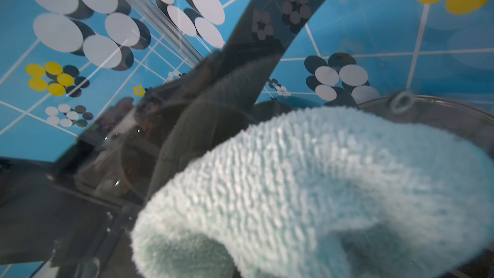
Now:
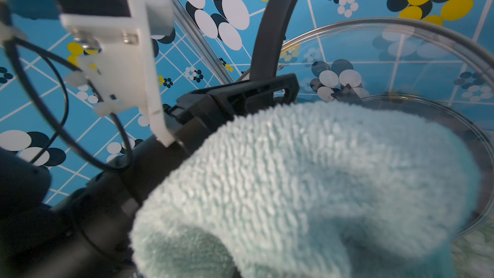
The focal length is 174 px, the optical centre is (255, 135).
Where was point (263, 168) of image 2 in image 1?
moved
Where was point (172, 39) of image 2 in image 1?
[148, 43]
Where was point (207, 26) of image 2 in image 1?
[184, 24]
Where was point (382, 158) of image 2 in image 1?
moved
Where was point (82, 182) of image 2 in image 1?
hidden
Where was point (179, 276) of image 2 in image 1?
moved
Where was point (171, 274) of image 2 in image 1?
moved
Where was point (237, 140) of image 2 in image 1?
moved
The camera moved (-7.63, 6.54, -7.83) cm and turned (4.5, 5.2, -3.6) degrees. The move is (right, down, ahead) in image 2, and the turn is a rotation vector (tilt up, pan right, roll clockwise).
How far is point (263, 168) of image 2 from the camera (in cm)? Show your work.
Match in image 1: it moved, so can't triangulate
Estimated depth ≈ 5.2 cm
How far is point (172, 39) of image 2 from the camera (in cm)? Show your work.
Match in image 1: (148, 43)
Lens distortion: small, but non-square pixels can throw off triangulation
Estimated depth ≈ 60.7 cm
